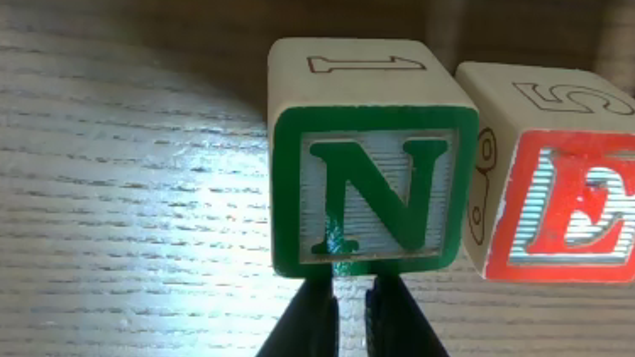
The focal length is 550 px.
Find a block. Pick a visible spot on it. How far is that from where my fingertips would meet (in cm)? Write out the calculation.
Where the fingertips would meet: at (341, 301), depth ≈ 9.5 cm
Block: at (371, 112), depth ≈ 7.7 cm
Ahead = object depth - fingertip depth = 7.7 - 9.5 = -1.8 cm
Right of the fingertips ≈ 0.4 cm
Down from the fingertips ≈ -3.3 cm
Straight-line distance = √(ahead² + right² + down²) = √((-1.8)² + 0.4² + (-3.3)²) = 3.8 cm
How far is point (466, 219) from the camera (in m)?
0.10
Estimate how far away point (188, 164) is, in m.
0.11
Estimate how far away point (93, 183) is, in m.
0.11
